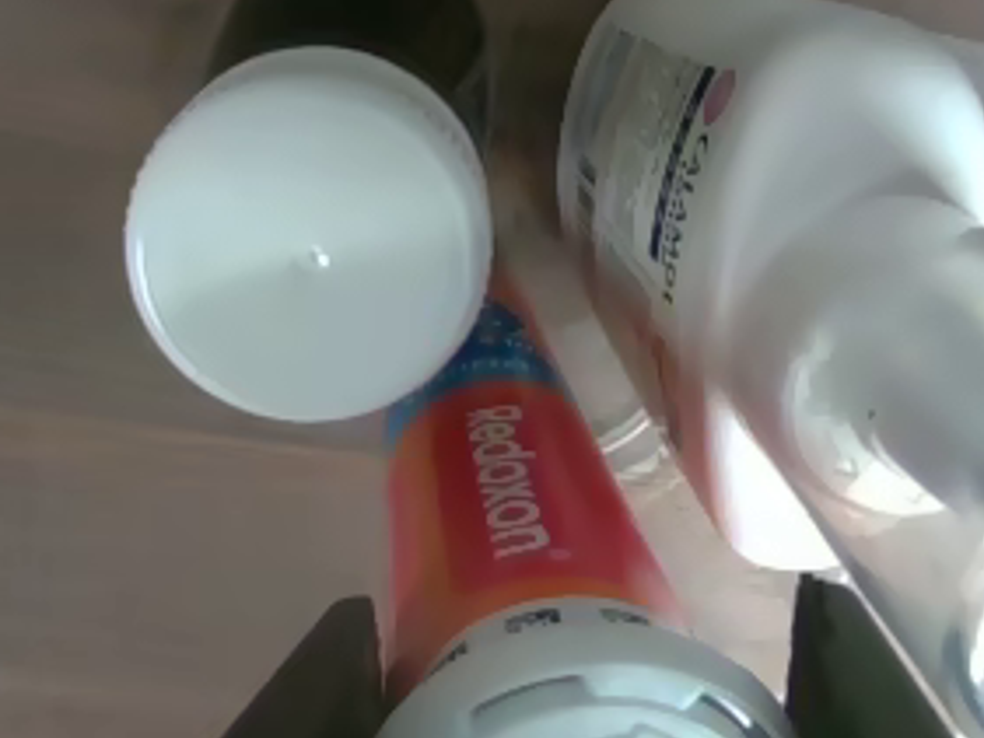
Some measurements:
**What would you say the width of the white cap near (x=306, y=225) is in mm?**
29 millimeters

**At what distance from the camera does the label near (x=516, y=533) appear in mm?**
97 millimeters

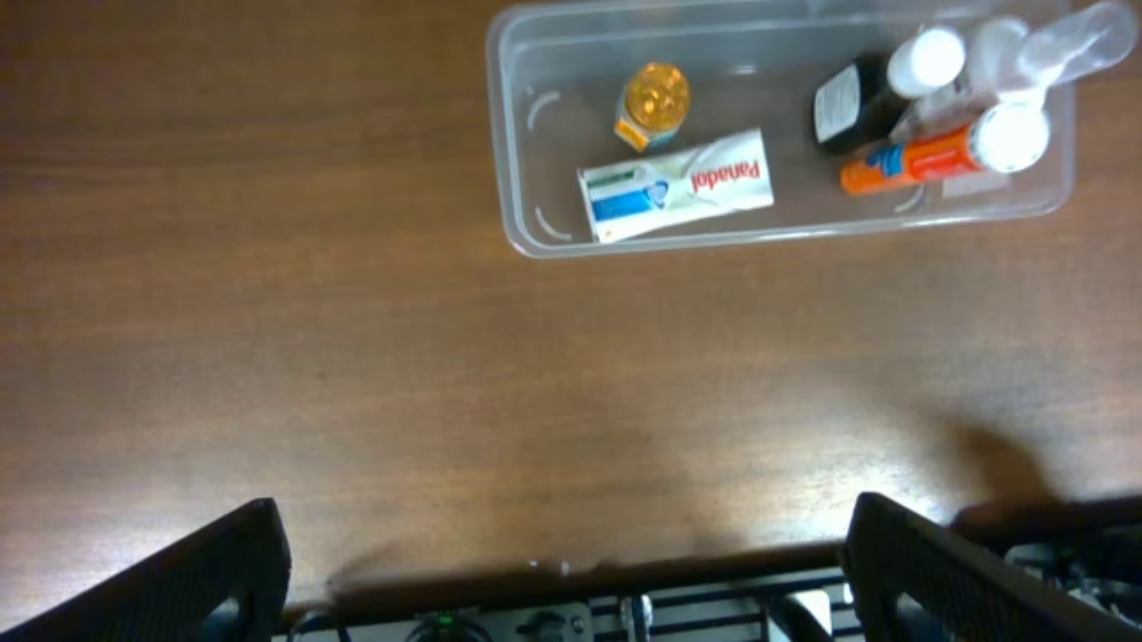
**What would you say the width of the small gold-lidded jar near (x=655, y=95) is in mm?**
38 millimeters

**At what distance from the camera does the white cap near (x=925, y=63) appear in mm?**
296 millimeters

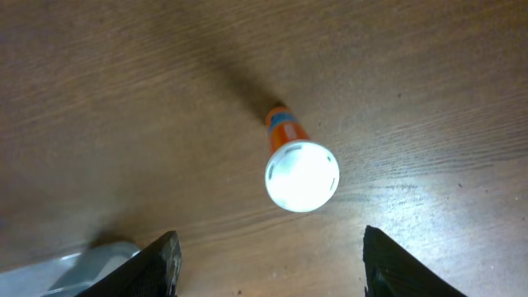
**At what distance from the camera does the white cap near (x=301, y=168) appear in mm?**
122 millimeters

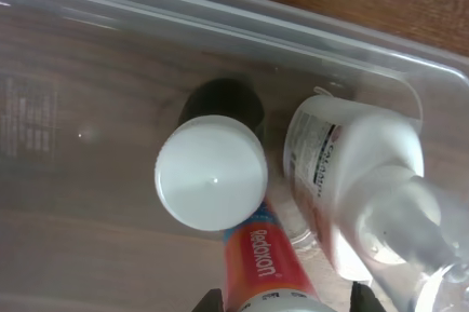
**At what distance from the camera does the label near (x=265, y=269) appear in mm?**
97 millimeters

